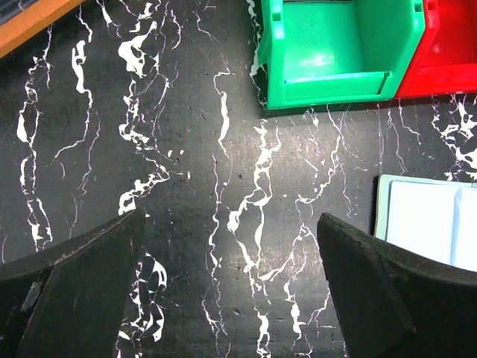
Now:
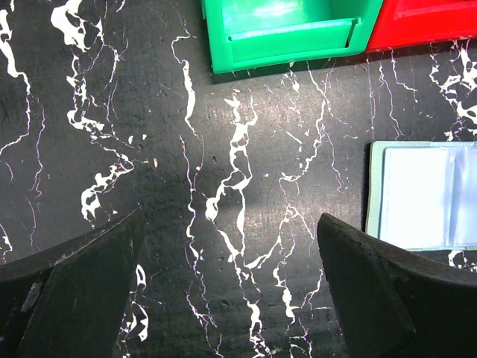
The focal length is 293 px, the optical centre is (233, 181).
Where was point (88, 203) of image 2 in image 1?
[125, 205]
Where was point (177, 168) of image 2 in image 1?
[207, 181]
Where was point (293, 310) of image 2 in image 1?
[300, 326]
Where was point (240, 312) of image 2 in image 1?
[250, 322]
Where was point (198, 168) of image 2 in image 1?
[225, 183]
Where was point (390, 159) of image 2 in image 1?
[395, 190]
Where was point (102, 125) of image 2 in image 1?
[147, 139]
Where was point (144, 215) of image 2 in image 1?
[172, 220]
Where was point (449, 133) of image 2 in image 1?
[449, 174]
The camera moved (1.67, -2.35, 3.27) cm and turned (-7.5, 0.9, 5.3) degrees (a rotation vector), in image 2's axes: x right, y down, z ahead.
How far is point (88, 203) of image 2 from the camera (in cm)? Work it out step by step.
In image 1: (125, 205)
Lens distortion: small
With the camera's turn undone = (125, 205) rotated by (7.5, -0.9, -5.3) degrees = (121, 177)
Shift in x = 121 - 88 = 33 px
Pixels from centre = 121 - 233 = -112 px
Depth = (focal length * move right - pixels from centre * move ahead) / shift = (293 * 1.67 - (-112) * 3.27) / 33 = (489.31 - (-366.24)) / 33 = 855.55 / 33 = 25.9 cm
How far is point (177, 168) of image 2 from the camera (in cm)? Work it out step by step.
In image 1: (207, 181)
Lens distortion: small
With the camera's turn undone = (207, 181) rotated by (7.5, -0.9, -5.3) degrees = (200, 145)
Shift in x = 200 - 177 = 23 px
Pixels from centre = 200 - 233 = -33 px
Depth = (focal length * move right - pixels from centre * move ahead) / shift = (293 * 1.67 - (-33) * 3.27) / 23 = (489.31 - (-107.91)) / 23 = 597.22 / 23 = 26.0 cm
